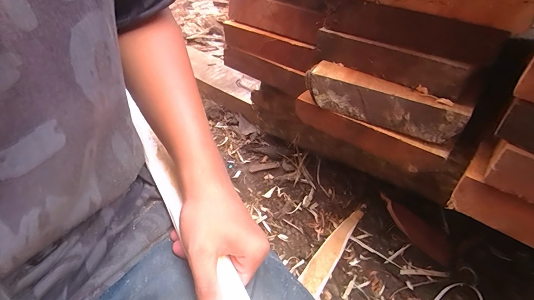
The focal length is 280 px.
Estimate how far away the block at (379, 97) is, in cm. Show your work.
Endpoints: (305, 77), (463, 128)
Physical size: about 20.9 cm
Size in pixels = sqrt((463 - 305)^2 + (128 - 77)^2) = 166 px
Distance = focal length * physical size / size in pixels = 280 * 20.9 / 166 = 35.3 cm
